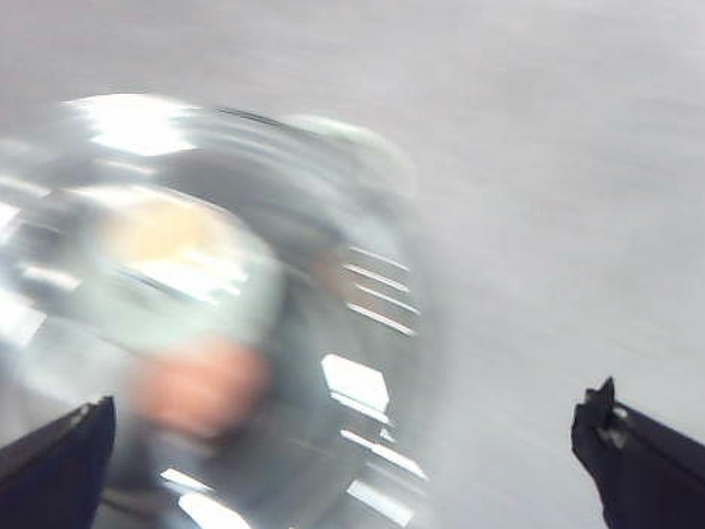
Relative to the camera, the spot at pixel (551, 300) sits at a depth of 52.3 cm.
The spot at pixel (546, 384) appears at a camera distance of 48.7 cm.
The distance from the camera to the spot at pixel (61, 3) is 58.5 cm.
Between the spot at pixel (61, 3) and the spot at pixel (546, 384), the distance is 50.0 cm.
